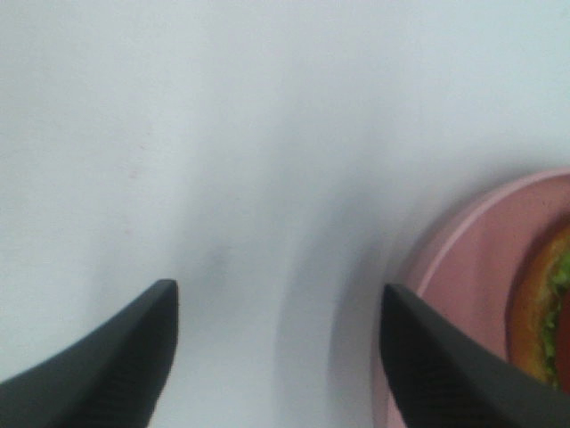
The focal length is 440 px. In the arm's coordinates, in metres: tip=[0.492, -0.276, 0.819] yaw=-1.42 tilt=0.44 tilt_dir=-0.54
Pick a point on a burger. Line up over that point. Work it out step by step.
Burger: pixel (548, 312)
Going straight down, the gripper lands at: (238, 271)
Error right in the picture ~ 0.123 m
Error up in the picture ~ -0.017 m
Picture right, in the arm's axes = (cos(yaw), sin(yaw)) = (cos(-1.42), sin(-1.42)) = (0.150, -0.989)
Picture up, in the arm's axes = (-sin(yaw), cos(yaw)) = (0.989, 0.150)
Move = error right * picture right + error up * picture up = 0.123 * (0.150, -0.989) + (-0.017) * (0.989, 0.150) = (0.002, -0.124) m
Goal = tip + move = (0.492, -0.276) + (0.002, -0.124) = (0.494, -0.400) m
Length of the move = sqrt(0.002**2 + (-0.124)**2) = 0.124 m
Lined up already (within 0.02 m)? 0.124 >= 0.02, so no
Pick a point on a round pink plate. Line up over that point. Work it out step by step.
Round pink plate: pixel (464, 285)
Going straight down, the gripper lands at: (238, 271)
Error right in the picture ~ 0.094 m
Error up in the picture ~ -0.007 m
Picture right, in the arm's axes = (cos(yaw), sin(yaw)) = (cos(-1.42), sin(-1.42)) = (0.150, -0.989)
Picture up, in the arm's axes = (-sin(yaw), cos(yaw)) = (0.989, 0.150)
Move = error right * picture right + error up * picture up = 0.094 * (0.150, -0.989) + (-0.007) * (0.989, 0.150) = (0.007, -0.094) m
Goal = tip + move = (0.492, -0.276) + (0.007, -0.094) = (0.499, -0.370) m
Length of the move = sqrt(0.007**2 + (-0.094)**2) = 0.094 m
Lined up already (within 0.02 m)? 0.094 >= 0.02, so no
